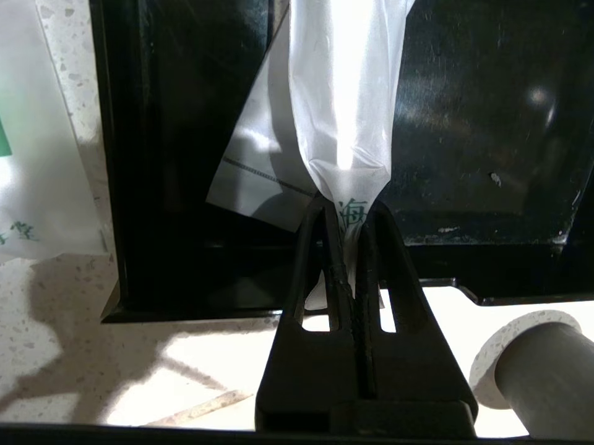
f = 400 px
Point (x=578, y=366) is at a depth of 204 mm.
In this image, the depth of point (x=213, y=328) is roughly 199 mm.
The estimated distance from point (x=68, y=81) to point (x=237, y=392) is 166 mm.
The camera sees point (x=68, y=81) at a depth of 147 mm.
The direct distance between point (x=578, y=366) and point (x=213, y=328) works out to 191 mm.
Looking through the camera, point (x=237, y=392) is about 217 mm away.
